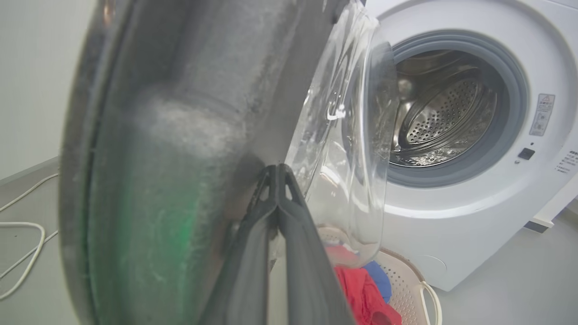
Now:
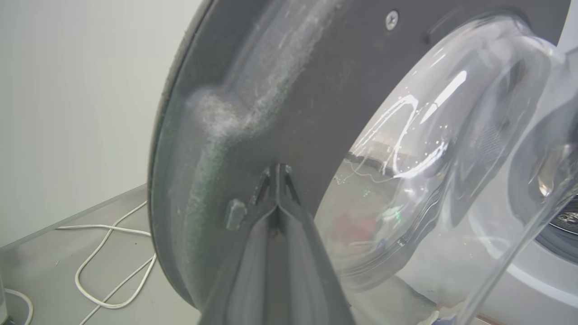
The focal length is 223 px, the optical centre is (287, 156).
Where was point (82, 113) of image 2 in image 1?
out of view
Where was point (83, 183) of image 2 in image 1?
out of view
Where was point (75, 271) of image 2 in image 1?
out of view
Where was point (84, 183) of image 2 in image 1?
out of view
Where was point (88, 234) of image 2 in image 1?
out of view
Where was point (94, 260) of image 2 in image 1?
out of view
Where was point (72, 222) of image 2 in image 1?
out of view
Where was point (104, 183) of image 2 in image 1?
out of view
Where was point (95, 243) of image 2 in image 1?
out of view
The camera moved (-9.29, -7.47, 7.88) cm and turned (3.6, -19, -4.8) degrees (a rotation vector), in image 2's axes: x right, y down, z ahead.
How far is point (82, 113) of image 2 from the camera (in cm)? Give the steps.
Same point in image 1: out of view, so can't triangulate
Depth ≈ 58.4 cm
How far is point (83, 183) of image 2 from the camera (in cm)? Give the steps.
Same point in image 1: out of view, so can't triangulate
Depth ≈ 67.3 cm
